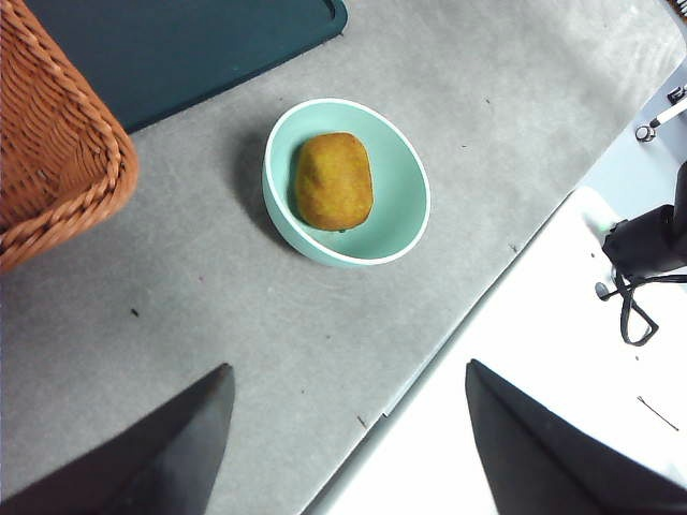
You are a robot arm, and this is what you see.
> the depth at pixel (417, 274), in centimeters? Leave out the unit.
38.8
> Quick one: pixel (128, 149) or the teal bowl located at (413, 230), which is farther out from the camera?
teal bowl located at (413, 230)
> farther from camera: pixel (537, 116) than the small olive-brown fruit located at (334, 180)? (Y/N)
Y
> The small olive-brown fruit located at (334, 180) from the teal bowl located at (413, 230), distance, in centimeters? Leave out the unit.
6.5
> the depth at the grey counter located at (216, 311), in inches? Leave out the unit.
12.1
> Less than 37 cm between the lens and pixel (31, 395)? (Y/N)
Y
